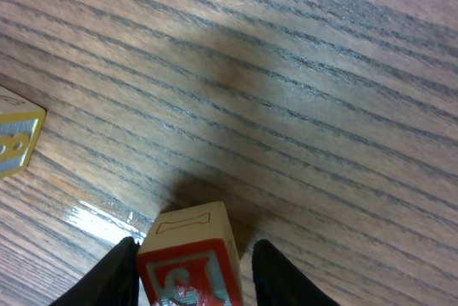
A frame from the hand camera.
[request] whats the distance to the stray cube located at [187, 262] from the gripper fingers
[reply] I'd put it at 1.6 cm.
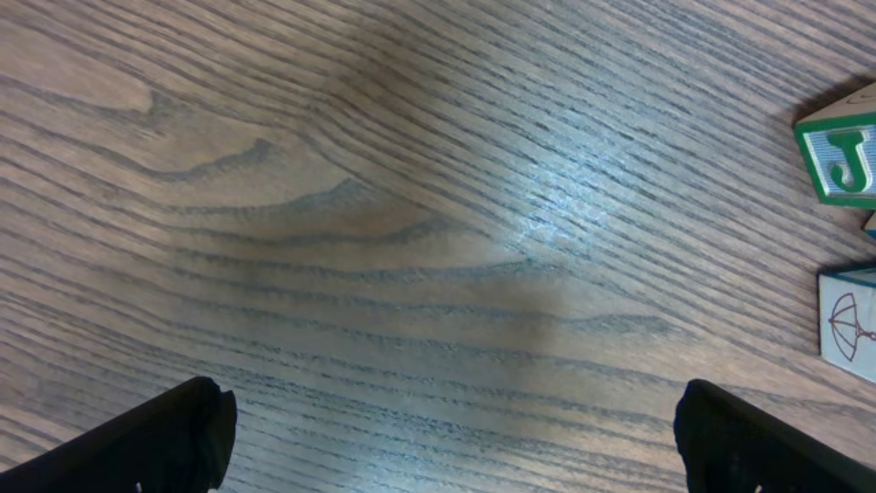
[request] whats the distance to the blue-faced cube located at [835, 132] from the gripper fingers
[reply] I'd put it at 13.6 cm.
